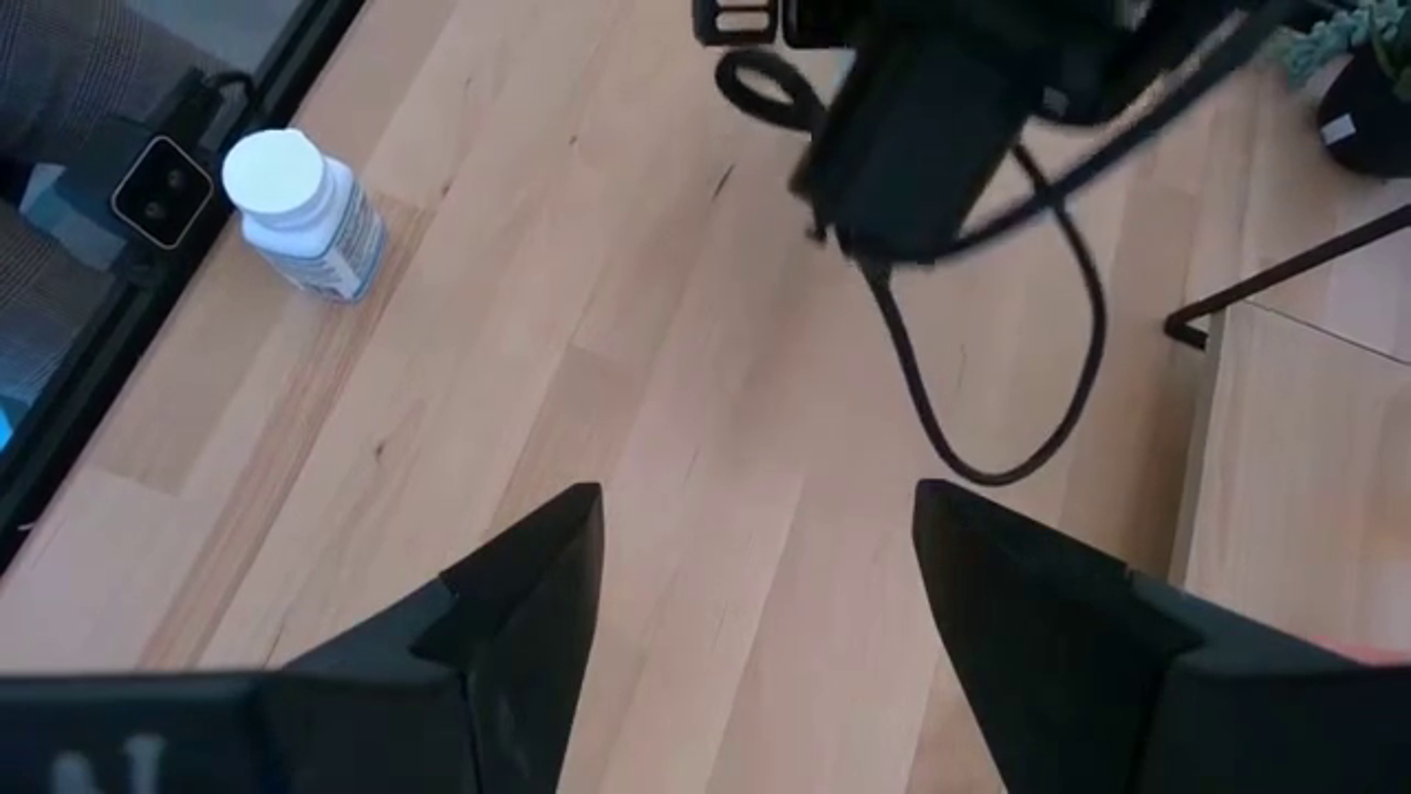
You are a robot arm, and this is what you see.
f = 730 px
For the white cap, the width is 40 mm.
